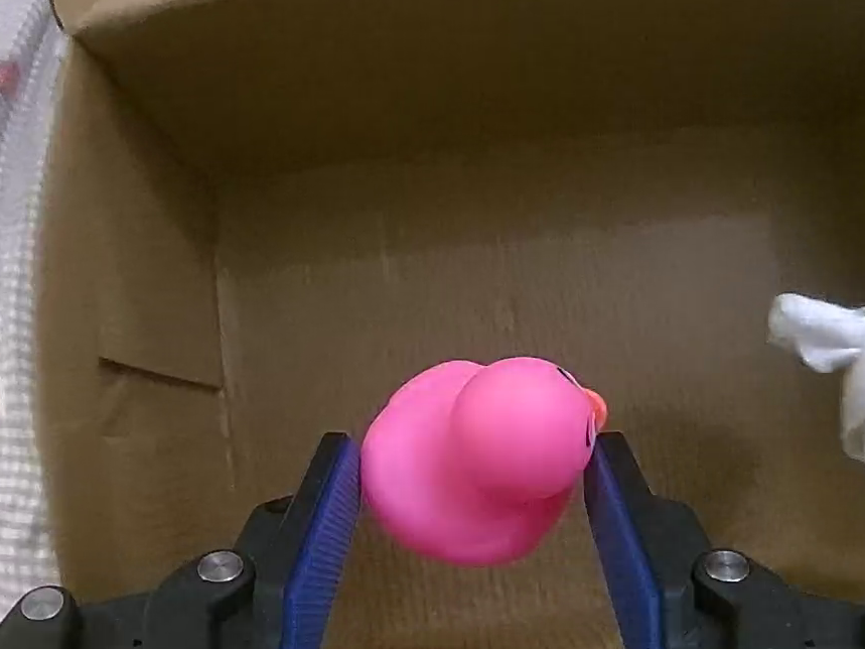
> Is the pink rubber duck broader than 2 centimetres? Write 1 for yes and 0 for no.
1
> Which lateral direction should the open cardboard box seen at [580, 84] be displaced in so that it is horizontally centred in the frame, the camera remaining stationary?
left
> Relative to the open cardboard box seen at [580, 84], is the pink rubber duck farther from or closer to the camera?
closer
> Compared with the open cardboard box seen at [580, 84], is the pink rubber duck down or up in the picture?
down
